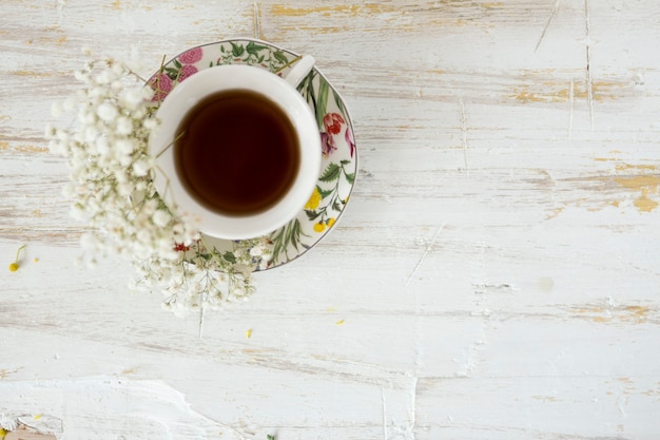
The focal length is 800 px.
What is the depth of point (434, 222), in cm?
54.2
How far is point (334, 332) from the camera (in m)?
0.547
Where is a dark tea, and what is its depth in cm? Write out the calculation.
Location: (236, 152)
Edge pixels: (195, 106), (277, 201)
Apparent size = sqrt((277 - 195)^2 + (201 - 106)^2) = 125 px
Physical size ≈ 7.8 cm
Depth = focal length * physical size / apparent size = 800 * 7.8 / 125 = 49.9 cm
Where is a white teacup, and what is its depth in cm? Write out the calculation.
Location: (235, 155)
Edge pixels: (212, 235), (258, 69)
Apparent size = sqrt((258 - 212)^2 + (235 - 69)^2) = 172 px
Physical size ≈ 10.4 cm
Depth = focal length * physical size / apparent size = 800 * 10.4 / 172 = 48.4 cm
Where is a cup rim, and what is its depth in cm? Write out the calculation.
Location: (273, 94)
Edge pixels: (201, 71), (271, 229)
Apparent size = sqrt((271 - 201)^2 + (229 - 71)^2) = 173 px
Physical size ≈ 10.2 cm
Depth = focal length * physical size / apparent size = 800 * 10.2 / 173 = 47.2 cm
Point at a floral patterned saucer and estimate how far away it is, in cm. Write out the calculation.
Location: (328, 133)
Edge pixels: (229, 40), (330, 228)
Apparent size = sqrt((330 - 229)^2 + (228 - 40)^2) = 213 px
Physical size ≈ 13.3 cm
Depth = focal length * physical size / apparent size = 800 * 13.3 / 213 = 50.0 cm
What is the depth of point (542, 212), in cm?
54.3
